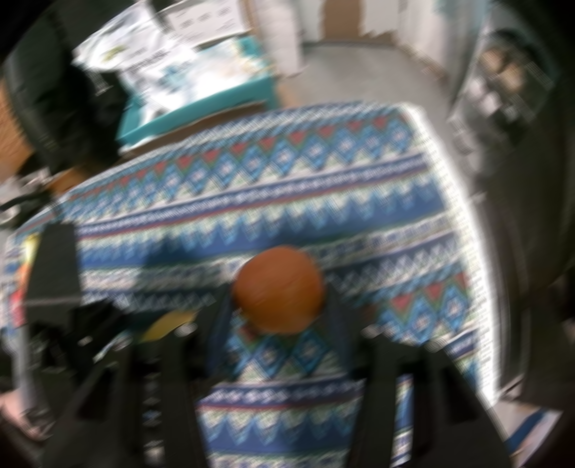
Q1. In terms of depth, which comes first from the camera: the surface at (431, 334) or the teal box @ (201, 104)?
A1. The surface at (431, 334).

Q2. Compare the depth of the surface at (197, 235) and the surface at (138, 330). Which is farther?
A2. The surface at (197, 235).

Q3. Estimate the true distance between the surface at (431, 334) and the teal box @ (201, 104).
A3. 488 mm.

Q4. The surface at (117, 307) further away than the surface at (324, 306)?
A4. Yes.

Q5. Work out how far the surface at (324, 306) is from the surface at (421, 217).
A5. 155 mm.

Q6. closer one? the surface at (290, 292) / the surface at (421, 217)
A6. The surface at (290, 292).

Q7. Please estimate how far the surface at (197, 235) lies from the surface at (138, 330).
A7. 122 mm.

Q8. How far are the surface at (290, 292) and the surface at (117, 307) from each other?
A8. 178 mm.

